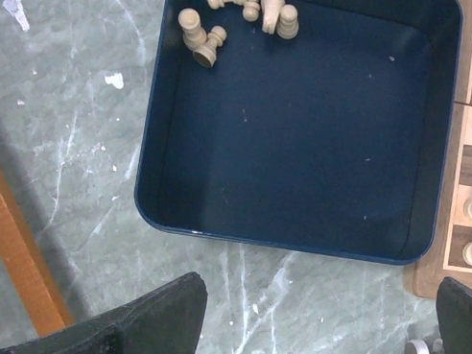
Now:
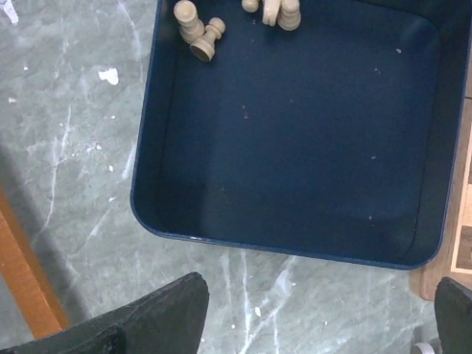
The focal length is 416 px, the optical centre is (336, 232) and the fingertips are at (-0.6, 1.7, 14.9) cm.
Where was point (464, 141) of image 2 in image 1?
[455, 144]
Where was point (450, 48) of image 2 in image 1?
[440, 56]
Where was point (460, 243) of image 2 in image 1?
[452, 241]
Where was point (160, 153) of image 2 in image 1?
[163, 154]
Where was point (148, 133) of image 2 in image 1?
[152, 133]
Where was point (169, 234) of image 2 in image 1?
[171, 228]
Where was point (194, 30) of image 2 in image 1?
[197, 37]
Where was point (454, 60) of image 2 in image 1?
[444, 68]
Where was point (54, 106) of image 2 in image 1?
[61, 109]
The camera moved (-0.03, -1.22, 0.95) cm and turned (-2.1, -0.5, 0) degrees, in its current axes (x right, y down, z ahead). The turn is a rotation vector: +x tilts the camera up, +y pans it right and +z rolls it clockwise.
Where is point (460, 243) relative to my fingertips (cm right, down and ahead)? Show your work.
In image 1: (452, 241)
Lens distortion: small
With the camera's turn undone = (452, 241) rotated by (2.1, 0.5, 0) degrees = (456, 226)
Parallax in y = 226 - 243 = -17 px
Pixels from centre = 226 - 232 = -6 px
Depth = (focal length · move down - pixels from centre · move ahead) / parallax = (416 · (-1.22) - (-6) · 0.95) / (-17) = (-507.52 - (-5.7)) / (-17) = -501.82 / (-17) = 29.5 cm
Right of the camera = (x - centre x) · depth / focal length = (460 - 336) · 29.5 / 416 = 8.8 cm
Down from the camera = (y - centre y) · depth / focal length = (243 - 232) · 29.5 / 416 = 0.8 cm
From the fingertips = (right, down, depth) - fingertips = (8.8, 0.8, 29.5) - (-0.6, 1.7, 14.9) = (9.4, -0.9, 14.6) cm
Would closing now pinch that exact spot? no
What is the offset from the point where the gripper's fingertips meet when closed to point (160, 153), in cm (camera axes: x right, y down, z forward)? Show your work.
In image 1: (163, 154)
Lens distortion: small
With the camera's turn undone = (163, 154) rotated by (2.1, 0.5, 0) degrees = (166, 138)
Parallax in y = 138 - 153 = -15 px
Pixels from centre = 138 - 232 = -94 px
Depth = (focal length · move down - pixels from centre · move ahead) / parallax = (416 · (-1.22) - (-94) · 0.95) / (-15) = (-507.52 - (-89.3)) / (-15) = -418.22 / (-15) = 27.9 cm
Right of the camera = (x - centre x) · depth / focal length = (160 - 336) · 27.9 / 416 = -11.8 cm
Down from the camera = (y - centre y) · depth / focal length = (153 - 232) · 27.9 / 416 = -5.3 cm
From the fingertips = (right, down, depth) - fingertips = (-11.8, -5.3, 27.9) - (-0.6, 1.7, 14.9) = (-11.2, -7.0, 13.0) cm
Would closing now pinch that exact spot? no
